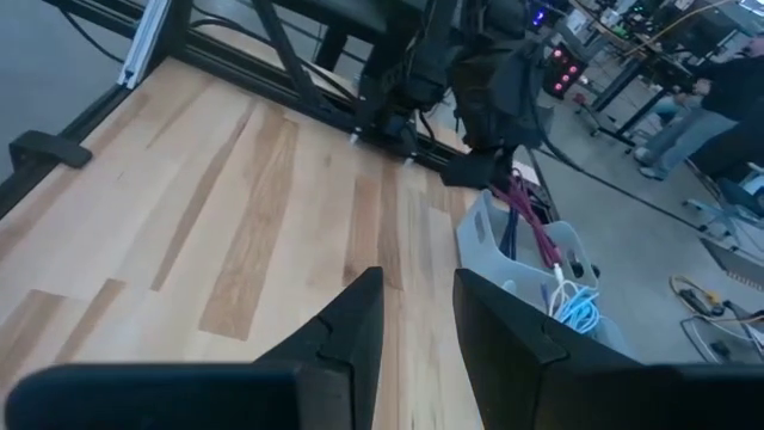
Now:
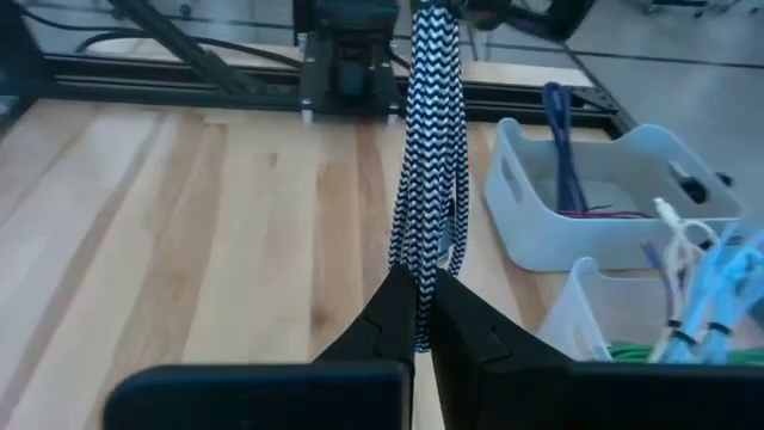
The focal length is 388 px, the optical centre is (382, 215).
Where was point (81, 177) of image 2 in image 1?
[200, 127]
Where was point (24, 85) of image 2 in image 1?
[161, 43]
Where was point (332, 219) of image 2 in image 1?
[362, 214]
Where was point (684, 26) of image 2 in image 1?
[615, 156]
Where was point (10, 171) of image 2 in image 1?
[152, 106]
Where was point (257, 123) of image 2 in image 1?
[319, 131]
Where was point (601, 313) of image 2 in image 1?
hidden
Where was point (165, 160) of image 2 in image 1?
[256, 136]
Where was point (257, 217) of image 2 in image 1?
[315, 197]
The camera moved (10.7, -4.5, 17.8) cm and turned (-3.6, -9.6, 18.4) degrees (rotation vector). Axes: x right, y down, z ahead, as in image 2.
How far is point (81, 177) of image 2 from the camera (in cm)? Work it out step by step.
In image 1: (200, 127)
Lens distortion: small
With the camera's turn undone = (200, 127) rotated by (3.6, 9.6, -18.4) degrees = (251, 157)
Parallax in x = 251 - 81 = 170 px
Pixels from centre = 251 - 382 = -131 px
Depth = (focal length × move right - pixels from centre × move ahead) / parallax = (388 × 10.7 - (-131) × 17.8) / 170 = (4151.6 - (-2331.8)) / 170 = 6483.4 / 170 = 38.1 cm
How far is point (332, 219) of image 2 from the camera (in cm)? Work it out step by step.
In image 1: (362, 214)
Lens distortion: small
With the camera's turn undone = (362, 214) rotated by (3.6, 9.6, -18.4) degrees = (423, 186)
Parallax in x = 423 - 332 = 91 px
Pixels from centre = 423 - 382 = 41 px
Depth = (focal length × move right - pixels from centre × move ahead) / parallax = (388 × 10.7 - 41 × 17.8) / 91 = (4151.6 - 729.8) / 91 = 3421.8 / 91 = 37.6 cm
